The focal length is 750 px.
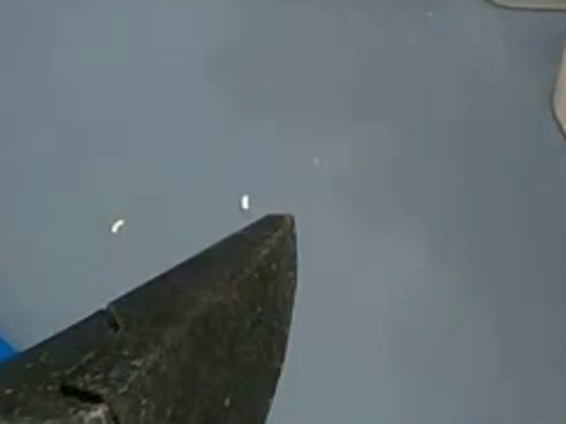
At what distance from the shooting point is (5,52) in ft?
1.20

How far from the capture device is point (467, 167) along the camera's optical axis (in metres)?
0.33

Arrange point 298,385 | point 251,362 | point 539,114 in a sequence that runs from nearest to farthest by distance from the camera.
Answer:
point 251,362
point 298,385
point 539,114

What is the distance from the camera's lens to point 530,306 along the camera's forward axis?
0.29 meters

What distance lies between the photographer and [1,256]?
0.31 m

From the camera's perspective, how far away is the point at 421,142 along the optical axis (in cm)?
33.5

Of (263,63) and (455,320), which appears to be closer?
(455,320)

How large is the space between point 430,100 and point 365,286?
98mm

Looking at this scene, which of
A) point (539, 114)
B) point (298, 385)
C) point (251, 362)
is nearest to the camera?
point (251, 362)

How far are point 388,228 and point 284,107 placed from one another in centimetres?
7.5

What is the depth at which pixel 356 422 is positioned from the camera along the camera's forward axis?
276 mm

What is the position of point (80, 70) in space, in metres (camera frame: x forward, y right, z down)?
(0.360, -0.088, -0.063)

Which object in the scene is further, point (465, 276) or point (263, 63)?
point (263, 63)

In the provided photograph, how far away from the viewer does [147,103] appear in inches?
13.77

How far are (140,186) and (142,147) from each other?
0.02 metres

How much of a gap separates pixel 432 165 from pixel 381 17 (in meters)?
0.09

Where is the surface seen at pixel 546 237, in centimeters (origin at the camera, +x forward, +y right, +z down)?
(30.9, 10.9, 1.2)

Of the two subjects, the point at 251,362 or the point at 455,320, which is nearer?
the point at 251,362

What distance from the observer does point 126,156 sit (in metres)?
0.34

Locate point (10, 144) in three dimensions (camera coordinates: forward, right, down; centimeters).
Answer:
(34.0, -10.8, -2.9)

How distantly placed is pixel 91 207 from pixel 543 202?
7.25 inches

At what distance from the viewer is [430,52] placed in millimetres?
362

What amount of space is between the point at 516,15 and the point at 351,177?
132 millimetres
